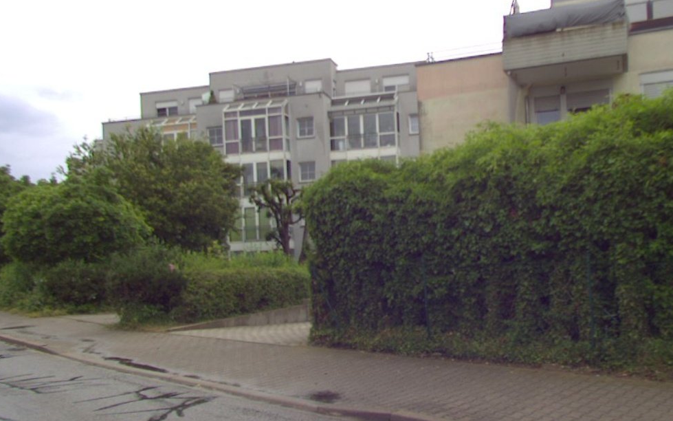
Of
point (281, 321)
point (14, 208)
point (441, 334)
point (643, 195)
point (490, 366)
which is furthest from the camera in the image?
point (14, 208)

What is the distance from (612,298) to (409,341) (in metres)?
2.83

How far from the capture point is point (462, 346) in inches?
351

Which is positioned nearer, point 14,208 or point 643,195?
point 643,195

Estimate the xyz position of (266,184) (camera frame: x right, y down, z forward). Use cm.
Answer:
(-461, -164, 4574)

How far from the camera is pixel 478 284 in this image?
9.17 meters

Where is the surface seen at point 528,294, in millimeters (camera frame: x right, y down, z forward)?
(2454, 1040, 8608)

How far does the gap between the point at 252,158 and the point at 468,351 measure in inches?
1424

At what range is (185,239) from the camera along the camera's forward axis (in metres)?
31.8

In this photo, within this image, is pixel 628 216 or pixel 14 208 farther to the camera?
pixel 14 208

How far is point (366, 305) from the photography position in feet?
34.6

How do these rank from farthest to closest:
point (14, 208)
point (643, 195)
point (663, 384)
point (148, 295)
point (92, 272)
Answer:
point (14, 208), point (92, 272), point (148, 295), point (643, 195), point (663, 384)

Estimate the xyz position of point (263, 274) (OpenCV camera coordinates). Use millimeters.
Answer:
(-1922, 1660, 18207)

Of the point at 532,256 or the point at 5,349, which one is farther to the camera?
the point at 5,349

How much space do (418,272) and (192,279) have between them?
7621 mm

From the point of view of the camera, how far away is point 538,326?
8614 mm

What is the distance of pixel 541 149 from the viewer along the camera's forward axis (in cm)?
877

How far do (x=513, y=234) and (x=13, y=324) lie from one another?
15.1 metres

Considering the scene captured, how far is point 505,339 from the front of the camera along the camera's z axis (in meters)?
8.84

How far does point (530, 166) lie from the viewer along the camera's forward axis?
340 inches

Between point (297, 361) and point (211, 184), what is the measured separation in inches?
910

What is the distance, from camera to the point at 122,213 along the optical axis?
883 inches

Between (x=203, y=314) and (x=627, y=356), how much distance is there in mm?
10411
